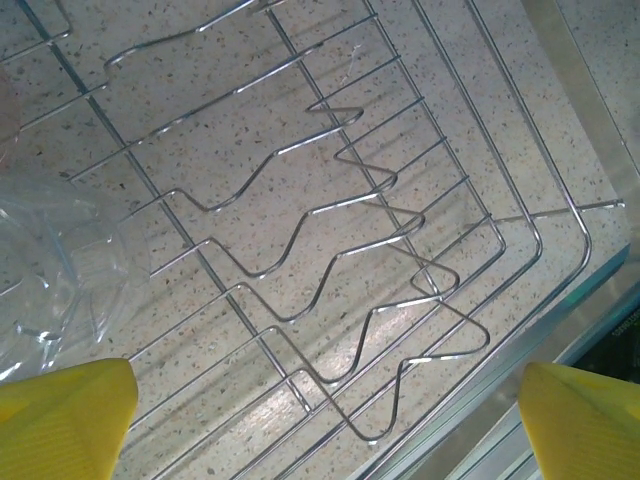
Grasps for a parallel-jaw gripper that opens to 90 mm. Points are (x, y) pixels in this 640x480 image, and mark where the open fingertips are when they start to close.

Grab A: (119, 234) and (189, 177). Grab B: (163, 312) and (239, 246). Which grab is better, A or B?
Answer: B

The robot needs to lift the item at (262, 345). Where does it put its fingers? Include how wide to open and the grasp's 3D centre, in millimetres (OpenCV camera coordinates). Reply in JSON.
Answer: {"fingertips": [[180, 341], [265, 283]], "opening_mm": 58, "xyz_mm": [-56, 42, 229]}

